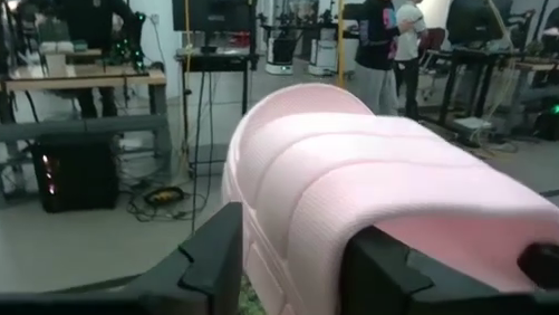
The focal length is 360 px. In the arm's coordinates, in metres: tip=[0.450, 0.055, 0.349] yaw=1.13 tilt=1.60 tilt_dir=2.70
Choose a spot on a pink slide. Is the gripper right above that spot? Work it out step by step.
Pink slide: pixel (336, 170)
Spot straight below the gripper: (285, 221)
Offset right in the image ≈ 0.012 m
Offset up in the image ≈ -0.003 m
Image right, in the arm's axes = (cos(yaw), sin(yaw)) = (cos(1.13), sin(1.13)) = (0.427, 0.904)
Image up, in the arm's axes = (-sin(yaw), cos(yaw)) = (-0.904, 0.427)
Move = offset right × image right + offset up × image up = 0.012 × (0.427, 0.904) + (-0.003) × (-0.904, 0.427) = (0.008, 0.010) m
New position = tip + move = (0.450, 0.055) + (0.008, 0.010) = (0.458, 0.065) m
Distance to move = √(0.008² + 0.010²) = 0.013 m
Lined up (within 0.02 m)? 0.013 < 0.02, so yes
